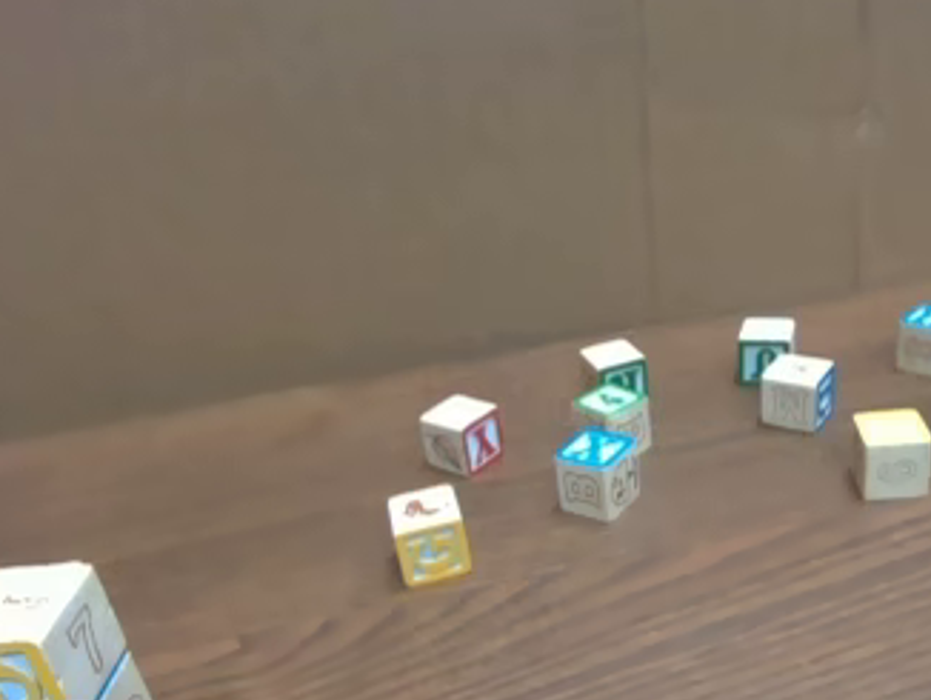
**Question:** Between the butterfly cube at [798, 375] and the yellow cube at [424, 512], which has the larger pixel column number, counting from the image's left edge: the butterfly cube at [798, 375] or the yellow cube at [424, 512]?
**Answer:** the butterfly cube

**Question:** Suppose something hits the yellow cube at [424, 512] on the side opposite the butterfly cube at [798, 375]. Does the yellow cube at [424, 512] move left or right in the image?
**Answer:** right

